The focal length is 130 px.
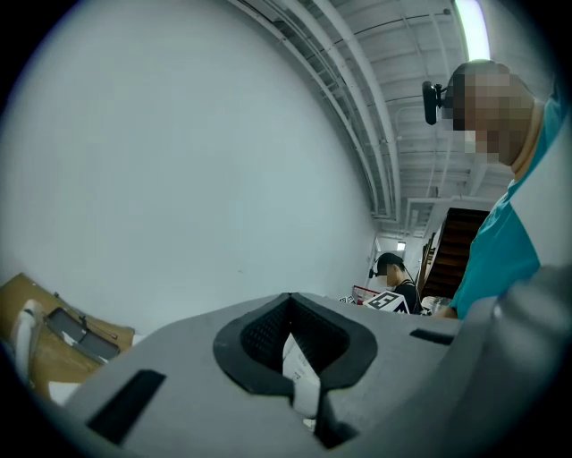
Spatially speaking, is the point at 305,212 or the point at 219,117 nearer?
the point at 219,117

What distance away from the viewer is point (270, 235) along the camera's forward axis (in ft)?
2.454

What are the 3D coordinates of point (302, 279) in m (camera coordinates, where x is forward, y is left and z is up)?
(0.985, -0.120, -0.403)

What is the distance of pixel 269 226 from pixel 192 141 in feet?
1.786

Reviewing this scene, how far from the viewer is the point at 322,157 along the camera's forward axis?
104.8 cm

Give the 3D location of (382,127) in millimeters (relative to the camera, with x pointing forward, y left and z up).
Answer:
(930, -898, 929)

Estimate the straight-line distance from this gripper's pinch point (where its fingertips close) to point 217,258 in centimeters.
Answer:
55.1

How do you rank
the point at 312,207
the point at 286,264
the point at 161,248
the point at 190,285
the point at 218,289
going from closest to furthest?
the point at 161,248 < the point at 190,285 < the point at 218,289 < the point at 286,264 < the point at 312,207

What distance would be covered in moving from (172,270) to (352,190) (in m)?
1.801

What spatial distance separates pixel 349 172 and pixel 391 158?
510 millimetres

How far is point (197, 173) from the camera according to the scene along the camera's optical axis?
1.529 ft

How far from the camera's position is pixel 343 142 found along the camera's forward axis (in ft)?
4.351

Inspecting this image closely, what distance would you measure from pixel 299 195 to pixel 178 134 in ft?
2.423

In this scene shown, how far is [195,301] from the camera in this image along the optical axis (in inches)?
18.93

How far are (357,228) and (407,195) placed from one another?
50.82 inches

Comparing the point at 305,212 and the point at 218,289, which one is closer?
the point at 218,289

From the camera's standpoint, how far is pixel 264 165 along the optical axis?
0.679 m

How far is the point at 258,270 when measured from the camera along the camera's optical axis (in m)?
0.709

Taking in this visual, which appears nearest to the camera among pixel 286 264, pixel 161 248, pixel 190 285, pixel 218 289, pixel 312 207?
pixel 161 248

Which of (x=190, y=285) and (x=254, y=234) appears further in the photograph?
(x=254, y=234)

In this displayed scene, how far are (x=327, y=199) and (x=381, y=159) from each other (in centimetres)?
91.2

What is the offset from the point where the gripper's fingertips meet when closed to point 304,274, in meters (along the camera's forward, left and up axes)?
(0.884, -0.126, -0.310)

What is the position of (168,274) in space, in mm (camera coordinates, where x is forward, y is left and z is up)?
(411, 461, -186)

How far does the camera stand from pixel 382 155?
50.63 inches

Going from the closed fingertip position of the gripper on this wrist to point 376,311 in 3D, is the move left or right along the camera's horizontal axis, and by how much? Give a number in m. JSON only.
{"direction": "right", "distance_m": 0.048}

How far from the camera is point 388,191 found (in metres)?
1.684

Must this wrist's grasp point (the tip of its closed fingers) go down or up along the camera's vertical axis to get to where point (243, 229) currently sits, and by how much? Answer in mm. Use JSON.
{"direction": "up", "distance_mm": 40}
